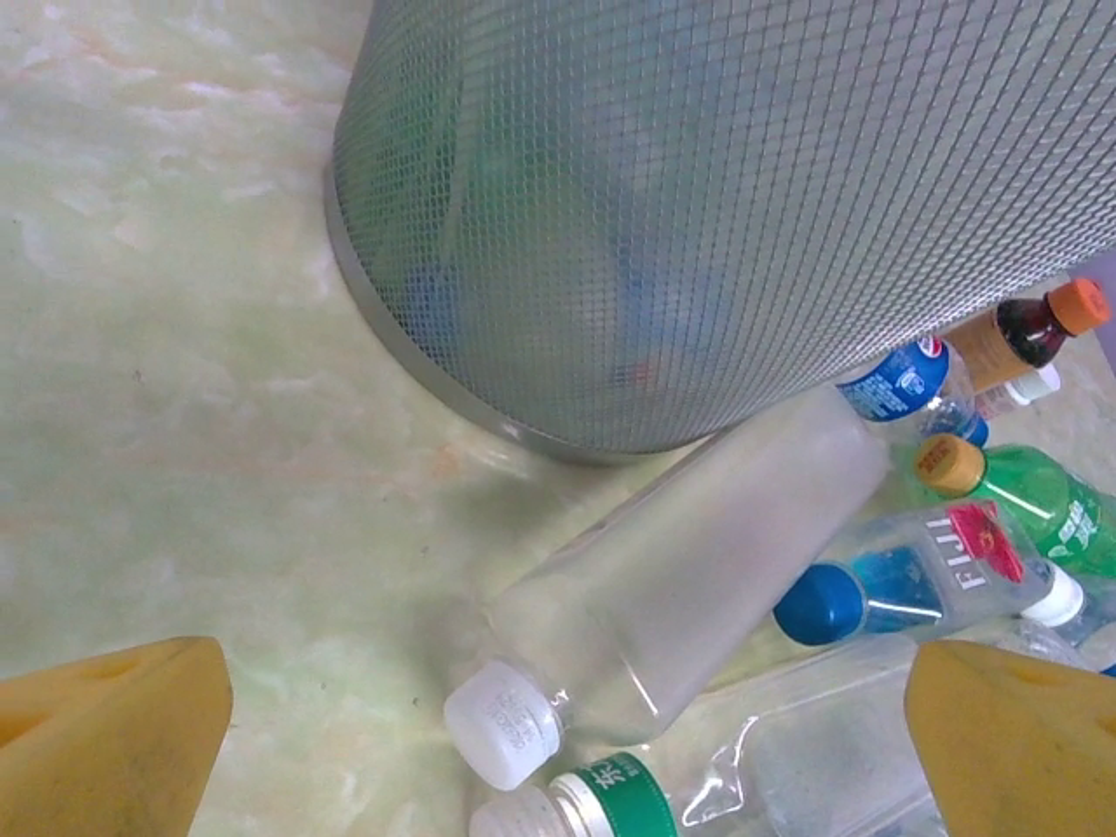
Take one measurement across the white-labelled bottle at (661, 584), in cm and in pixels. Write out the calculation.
Real span ≈ 5.6 cm
Edges: (611, 516), (720, 665)
Apparent span = √((720 - 611)² + (665 - 516)²) = 185 px
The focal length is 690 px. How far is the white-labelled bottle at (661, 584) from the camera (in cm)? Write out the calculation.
Depth = focal length · real span / apparent span = 690 · 5.6 / 185 = 20.9 cm
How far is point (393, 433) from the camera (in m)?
0.243
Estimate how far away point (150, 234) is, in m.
0.226
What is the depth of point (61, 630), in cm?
17.4
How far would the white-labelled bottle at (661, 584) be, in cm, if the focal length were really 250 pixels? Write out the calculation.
Depth = focal length · real span / apparent span = 250 · 5.6 / 185 = 7.6 cm
